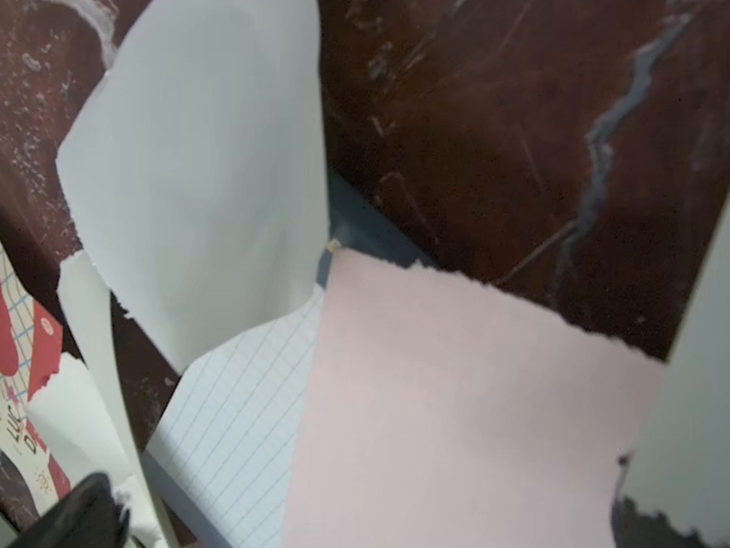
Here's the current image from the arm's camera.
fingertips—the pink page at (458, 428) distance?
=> 2.9 centimeters
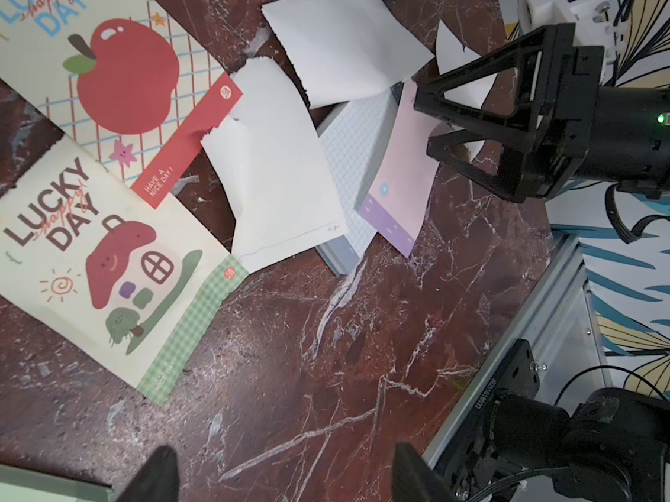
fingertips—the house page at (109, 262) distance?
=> 15.7 centimeters
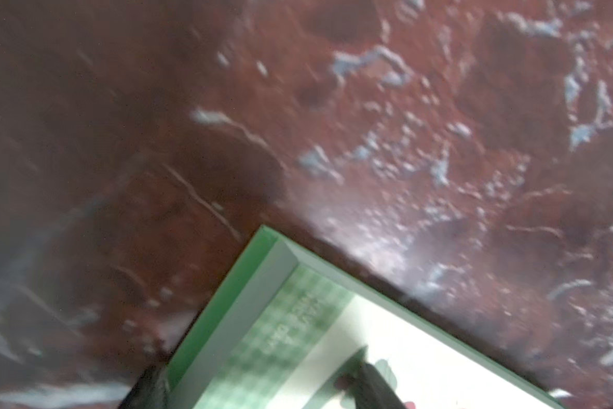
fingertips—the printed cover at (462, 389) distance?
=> 6.3 centimeters
